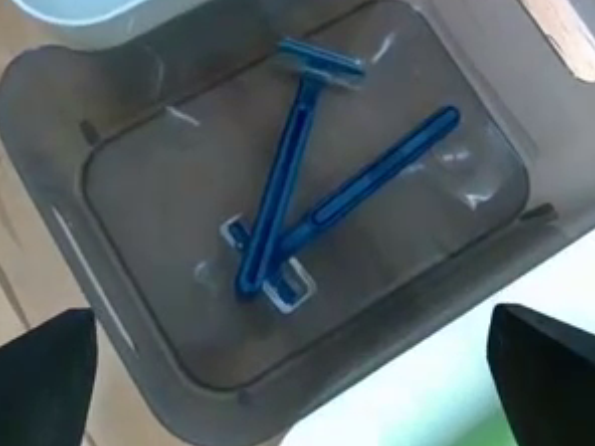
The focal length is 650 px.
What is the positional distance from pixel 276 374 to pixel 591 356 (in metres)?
0.183

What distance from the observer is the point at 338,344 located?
26.8cm

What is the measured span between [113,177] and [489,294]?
155mm

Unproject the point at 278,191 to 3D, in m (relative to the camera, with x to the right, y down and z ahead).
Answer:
(-0.008, -0.012, 0.260)

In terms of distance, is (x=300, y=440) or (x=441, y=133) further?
(x=441, y=133)

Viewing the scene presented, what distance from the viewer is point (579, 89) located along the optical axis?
255 millimetres

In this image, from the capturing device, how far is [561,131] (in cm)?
27.4

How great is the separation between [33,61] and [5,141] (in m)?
0.030

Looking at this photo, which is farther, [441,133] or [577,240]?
[441,133]

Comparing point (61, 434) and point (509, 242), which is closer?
point (61, 434)

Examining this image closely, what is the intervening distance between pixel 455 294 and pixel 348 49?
0.117 metres

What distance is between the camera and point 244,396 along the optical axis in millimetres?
259

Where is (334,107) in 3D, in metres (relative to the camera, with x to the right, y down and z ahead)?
(0.015, -0.051, 0.290)

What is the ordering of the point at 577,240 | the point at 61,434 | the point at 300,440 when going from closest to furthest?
the point at 61,434 → the point at 300,440 → the point at 577,240

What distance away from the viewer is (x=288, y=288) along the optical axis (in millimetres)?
265

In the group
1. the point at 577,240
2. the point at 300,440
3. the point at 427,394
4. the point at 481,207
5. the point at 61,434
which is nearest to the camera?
the point at 61,434

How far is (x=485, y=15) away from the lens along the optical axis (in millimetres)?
278

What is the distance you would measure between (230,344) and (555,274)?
0.408 feet

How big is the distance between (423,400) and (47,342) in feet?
0.678

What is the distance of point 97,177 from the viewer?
270 millimetres

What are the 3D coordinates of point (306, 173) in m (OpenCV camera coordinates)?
(0.003, -0.021, 0.281)

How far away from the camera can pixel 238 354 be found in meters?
0.263

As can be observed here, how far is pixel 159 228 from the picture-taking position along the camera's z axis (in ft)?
0.883
